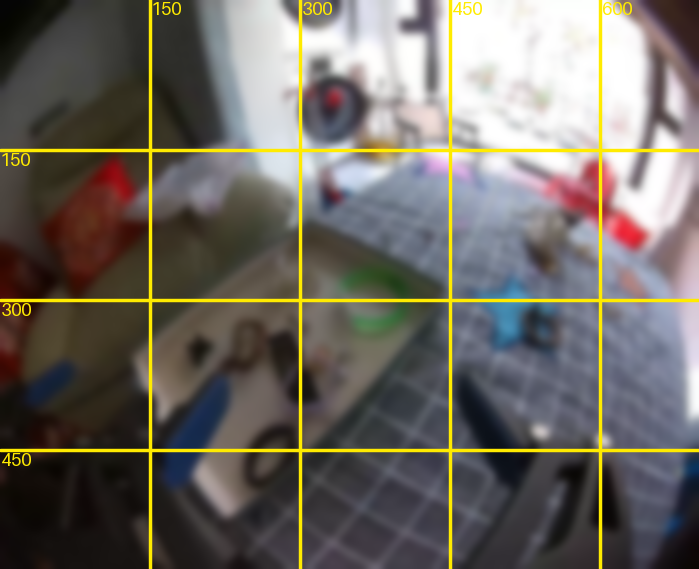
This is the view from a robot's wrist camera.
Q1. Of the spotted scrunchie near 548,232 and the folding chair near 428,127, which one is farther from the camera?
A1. The folding chair.

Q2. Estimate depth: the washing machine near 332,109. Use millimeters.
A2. 1468 millimetres.

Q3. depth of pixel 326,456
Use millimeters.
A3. 198 millimetres.

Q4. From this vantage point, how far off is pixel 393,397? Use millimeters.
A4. 228 millimetres.

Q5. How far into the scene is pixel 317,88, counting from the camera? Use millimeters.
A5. 1258 millimetres.

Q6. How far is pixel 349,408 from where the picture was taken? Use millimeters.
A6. 193 millimetres.

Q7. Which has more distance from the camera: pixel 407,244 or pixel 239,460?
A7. Pixel 407,244.

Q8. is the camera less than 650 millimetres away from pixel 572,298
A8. Yes.

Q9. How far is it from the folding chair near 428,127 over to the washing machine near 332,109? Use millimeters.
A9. 640 millimetres.

